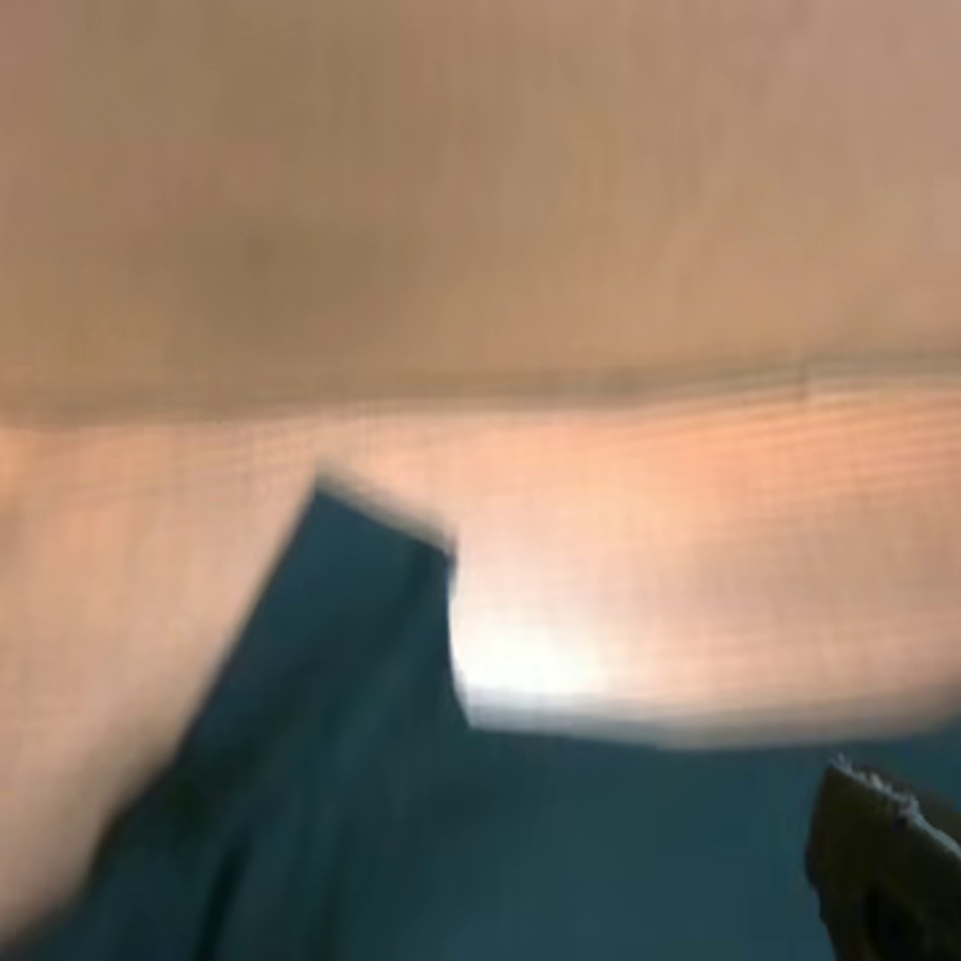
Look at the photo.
Question: For alignment with the dark garment near (356, 828), would you move the gripper left or right?
Answer: That's left.

Question: How far past the fingertips, in the pointing direction, is the dark garment near (356, 828), in centimetres? A rough figure will do.
Answer: 20 centimetres from the fingertips.

Question: In this wrist-cam shot, should you move up or down to point straight at the dark garment near (356, 828)?
Answer: Go down to aim at the dark garment near (356, 828).

